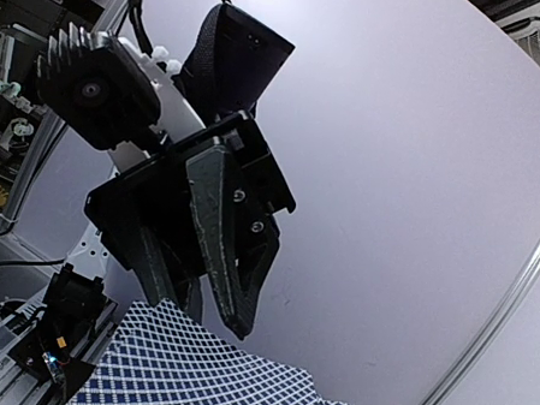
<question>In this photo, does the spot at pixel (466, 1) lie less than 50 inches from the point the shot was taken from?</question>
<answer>Yes</answer>
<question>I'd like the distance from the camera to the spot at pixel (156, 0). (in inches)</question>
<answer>27.6 inches</answer>
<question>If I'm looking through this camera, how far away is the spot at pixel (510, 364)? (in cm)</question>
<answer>71.4 centimetres</answer>
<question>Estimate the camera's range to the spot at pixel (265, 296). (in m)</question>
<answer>0.799 metres</answer>
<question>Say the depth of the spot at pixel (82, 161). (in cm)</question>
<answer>74.9 centimetres</answer>
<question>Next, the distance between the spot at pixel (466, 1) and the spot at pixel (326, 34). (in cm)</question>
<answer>31.6 centimetres</answer>
